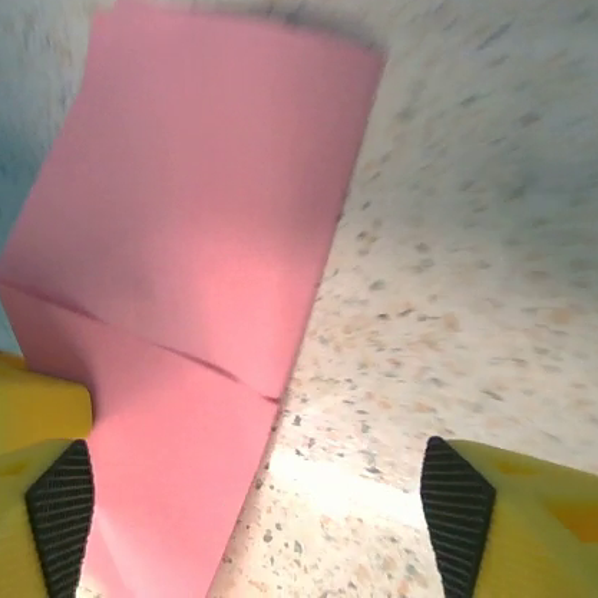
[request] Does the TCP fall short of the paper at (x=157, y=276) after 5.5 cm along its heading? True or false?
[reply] true
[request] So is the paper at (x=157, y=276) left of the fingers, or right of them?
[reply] left
